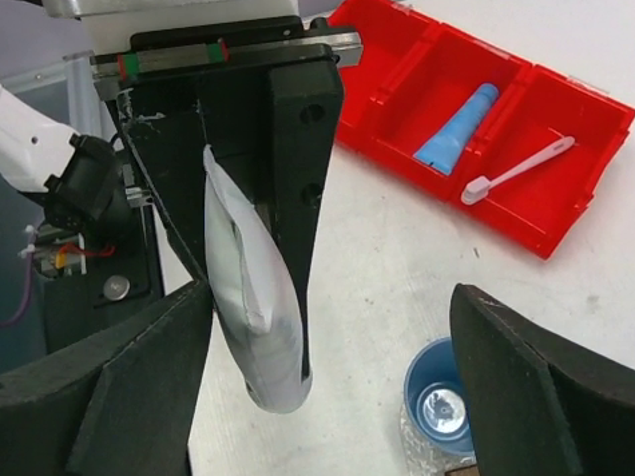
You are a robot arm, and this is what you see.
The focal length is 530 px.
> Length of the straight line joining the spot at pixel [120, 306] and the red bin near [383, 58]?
~44.5 cm
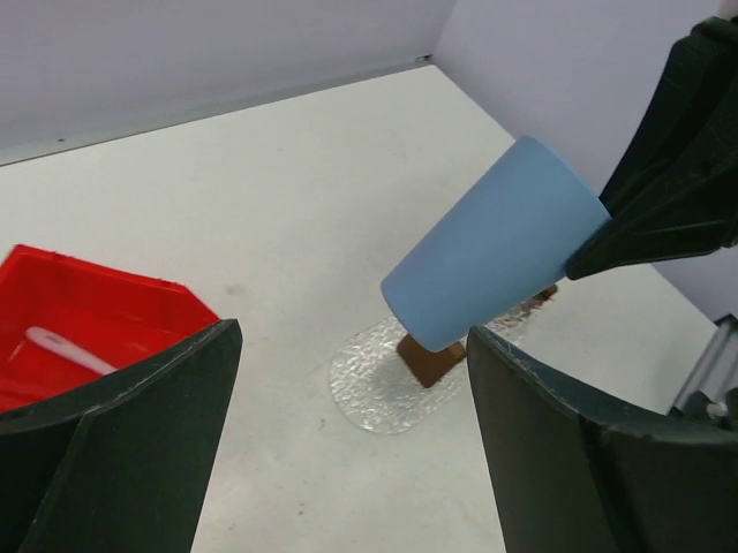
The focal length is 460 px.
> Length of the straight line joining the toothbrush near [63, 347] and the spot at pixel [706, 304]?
~91.3 cm
